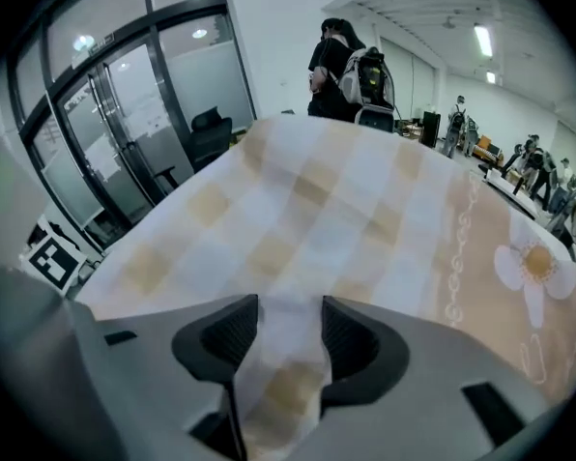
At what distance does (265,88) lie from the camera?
51.80 inches

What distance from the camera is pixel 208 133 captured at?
1118 mm

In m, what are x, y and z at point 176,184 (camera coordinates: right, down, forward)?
(-1.057, -0.427, 1.152)

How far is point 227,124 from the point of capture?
1.054m

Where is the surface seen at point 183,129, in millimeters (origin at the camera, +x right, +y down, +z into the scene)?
(-1366, -1293, 1408)

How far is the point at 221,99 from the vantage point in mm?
1398

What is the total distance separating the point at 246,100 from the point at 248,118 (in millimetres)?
259

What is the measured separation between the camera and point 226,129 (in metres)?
1.067

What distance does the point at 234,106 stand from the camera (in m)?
1.529

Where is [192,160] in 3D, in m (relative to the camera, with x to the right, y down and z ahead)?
(-1.345, -0.964, 1.725)

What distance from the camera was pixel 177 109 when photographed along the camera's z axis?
1.220 meters

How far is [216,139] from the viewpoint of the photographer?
1110mm

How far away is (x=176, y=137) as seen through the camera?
4.713ft
